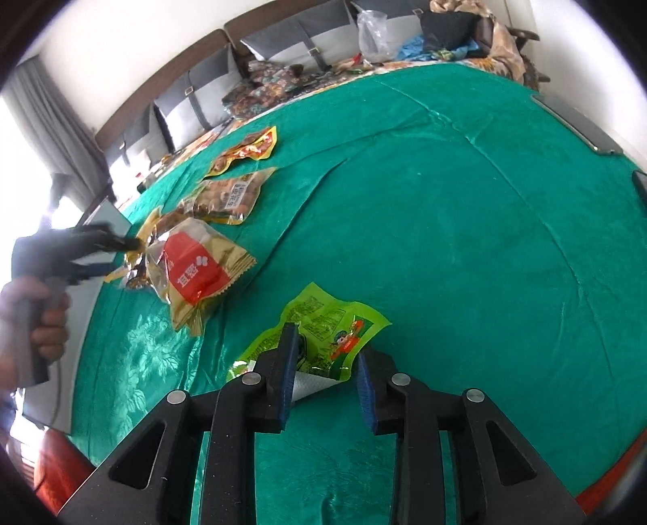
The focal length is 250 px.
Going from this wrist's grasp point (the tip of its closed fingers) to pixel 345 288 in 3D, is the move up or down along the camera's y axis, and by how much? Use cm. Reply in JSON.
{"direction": "up", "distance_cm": 2.3}

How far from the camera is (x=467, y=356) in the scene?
114 millimetres

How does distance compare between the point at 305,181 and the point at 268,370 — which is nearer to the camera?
the point at 268,370

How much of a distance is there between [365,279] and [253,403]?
0.384 ft

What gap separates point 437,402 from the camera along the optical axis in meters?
0.069

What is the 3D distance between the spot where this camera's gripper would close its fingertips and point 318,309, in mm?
16

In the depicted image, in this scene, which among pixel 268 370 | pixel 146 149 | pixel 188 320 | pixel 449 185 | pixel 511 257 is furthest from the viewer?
pixel 146 149

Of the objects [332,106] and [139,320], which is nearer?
[139,320]

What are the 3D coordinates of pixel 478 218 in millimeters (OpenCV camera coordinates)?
(120, -38, 159)

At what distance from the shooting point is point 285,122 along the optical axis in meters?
0.445

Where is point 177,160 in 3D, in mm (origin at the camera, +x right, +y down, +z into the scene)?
(-721, -547, 1034)

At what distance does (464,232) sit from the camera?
158 mm

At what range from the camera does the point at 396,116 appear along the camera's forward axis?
0.974ft

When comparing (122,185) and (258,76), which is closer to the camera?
(258,76)

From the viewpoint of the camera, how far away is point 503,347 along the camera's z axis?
10.6 centimetres

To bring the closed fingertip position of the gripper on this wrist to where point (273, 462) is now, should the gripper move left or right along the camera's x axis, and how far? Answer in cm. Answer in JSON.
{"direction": "left", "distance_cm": 2.9}

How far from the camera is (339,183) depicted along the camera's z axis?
243 mm

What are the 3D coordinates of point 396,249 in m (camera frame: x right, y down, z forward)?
(0.055, -0.013, 0.173)

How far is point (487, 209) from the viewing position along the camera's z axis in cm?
16.0

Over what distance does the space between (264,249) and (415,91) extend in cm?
39.4

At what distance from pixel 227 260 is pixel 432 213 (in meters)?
0.159

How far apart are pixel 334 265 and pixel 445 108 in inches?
11.70

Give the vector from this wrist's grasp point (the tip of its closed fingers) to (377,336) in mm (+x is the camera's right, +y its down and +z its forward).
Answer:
(33, 4, 13)

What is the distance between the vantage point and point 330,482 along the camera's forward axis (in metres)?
0.099

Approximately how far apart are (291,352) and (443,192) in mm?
175

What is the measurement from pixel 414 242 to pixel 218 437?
16.5 centimetres

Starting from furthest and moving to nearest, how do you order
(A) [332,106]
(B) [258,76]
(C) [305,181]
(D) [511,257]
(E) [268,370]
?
(B) [258,76], (A) [332,106], (C) [305,181], (D) [511,257], (E) [268,370]
